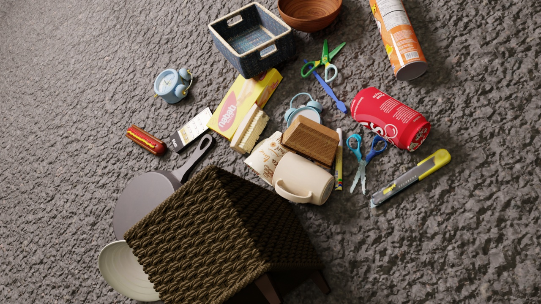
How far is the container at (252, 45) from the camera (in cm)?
93.3
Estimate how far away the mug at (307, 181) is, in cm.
76.1
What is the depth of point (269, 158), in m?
0.806
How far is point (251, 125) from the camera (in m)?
0.872
